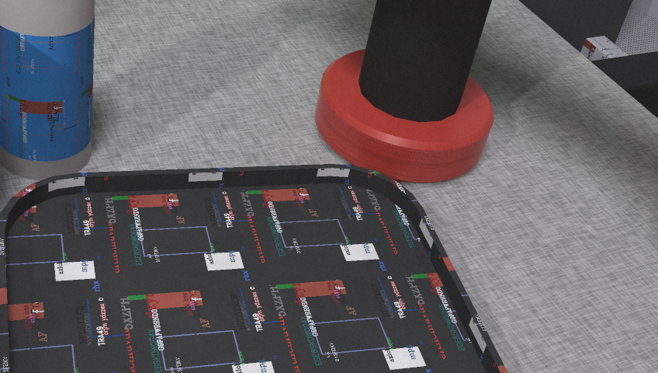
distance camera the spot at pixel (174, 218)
about 58.1 cm
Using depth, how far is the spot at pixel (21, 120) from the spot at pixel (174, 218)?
about 10.6 cm
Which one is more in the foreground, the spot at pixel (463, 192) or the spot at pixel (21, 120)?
the spot at pixel (21, 120)
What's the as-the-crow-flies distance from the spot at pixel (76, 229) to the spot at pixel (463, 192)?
about 25.8 cm
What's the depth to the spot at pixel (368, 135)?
about 63.4 cm
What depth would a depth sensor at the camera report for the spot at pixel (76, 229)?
about 55.9 cm
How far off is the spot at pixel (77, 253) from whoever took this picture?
about 54.4 cm
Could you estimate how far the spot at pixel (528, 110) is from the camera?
about 75.3 cm
